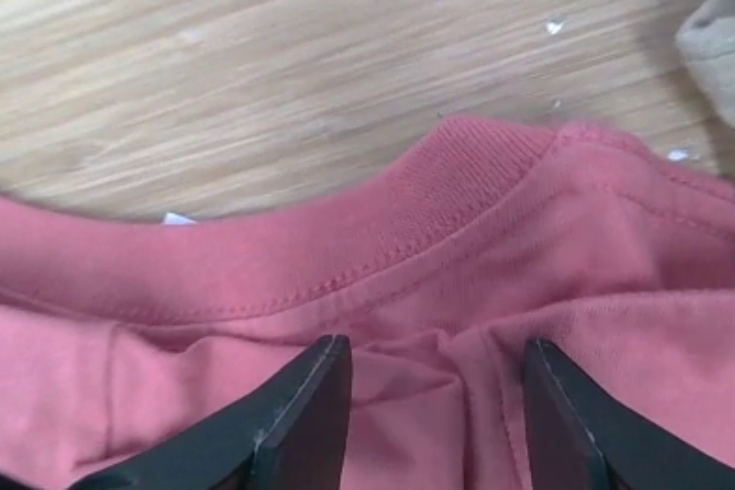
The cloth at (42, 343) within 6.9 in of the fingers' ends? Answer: Yes
